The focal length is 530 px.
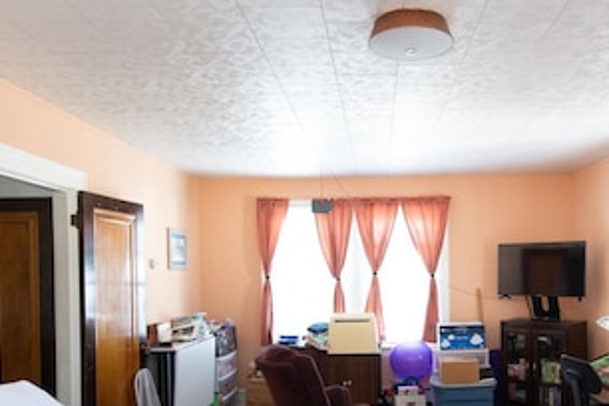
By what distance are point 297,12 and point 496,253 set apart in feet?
14.6

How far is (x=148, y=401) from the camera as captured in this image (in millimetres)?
4399

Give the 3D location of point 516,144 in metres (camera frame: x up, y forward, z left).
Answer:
(0.51, 4.61, -1.90)

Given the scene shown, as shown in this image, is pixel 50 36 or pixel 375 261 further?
pixel 375 261

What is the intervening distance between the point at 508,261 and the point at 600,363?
226 centimetres

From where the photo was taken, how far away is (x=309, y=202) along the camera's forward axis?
6446mm

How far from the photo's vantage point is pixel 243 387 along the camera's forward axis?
6.18m

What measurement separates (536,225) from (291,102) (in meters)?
3.75

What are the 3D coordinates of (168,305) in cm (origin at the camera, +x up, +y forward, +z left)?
(-107, 558, 133)

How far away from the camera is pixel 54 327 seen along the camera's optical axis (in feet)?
13.2

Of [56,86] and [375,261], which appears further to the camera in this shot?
[375,261]

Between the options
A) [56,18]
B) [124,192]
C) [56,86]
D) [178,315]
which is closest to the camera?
[56,18]

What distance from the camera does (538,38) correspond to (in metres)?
2.57

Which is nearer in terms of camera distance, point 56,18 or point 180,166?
point 56,18

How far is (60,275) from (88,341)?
506 mm

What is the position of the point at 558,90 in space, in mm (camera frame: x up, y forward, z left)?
(695, 3251, -1601)

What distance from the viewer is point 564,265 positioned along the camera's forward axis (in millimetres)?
5295

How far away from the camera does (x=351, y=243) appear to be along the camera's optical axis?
6296 mm

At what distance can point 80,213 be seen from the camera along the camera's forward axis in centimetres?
405

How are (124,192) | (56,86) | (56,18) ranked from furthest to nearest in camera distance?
1. (124,192)
2. (56,86)
3. (56,18)

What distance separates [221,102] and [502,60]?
5.93 feet

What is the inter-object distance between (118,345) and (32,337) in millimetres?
564

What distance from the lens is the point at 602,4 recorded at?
2231 millimetres
